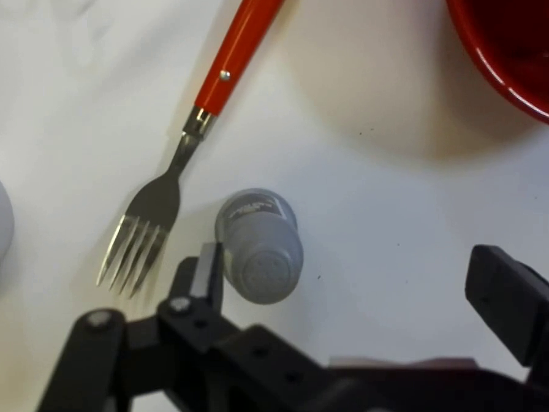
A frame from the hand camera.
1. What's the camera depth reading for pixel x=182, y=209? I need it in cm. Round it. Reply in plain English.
Estimated at 25 cm.
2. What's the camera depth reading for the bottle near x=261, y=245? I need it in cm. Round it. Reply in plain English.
Estimated at 17 cm.
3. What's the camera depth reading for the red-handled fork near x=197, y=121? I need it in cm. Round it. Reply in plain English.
Estimated at 23 cm.
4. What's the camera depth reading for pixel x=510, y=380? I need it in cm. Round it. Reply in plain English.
Estimated at 10 cm.
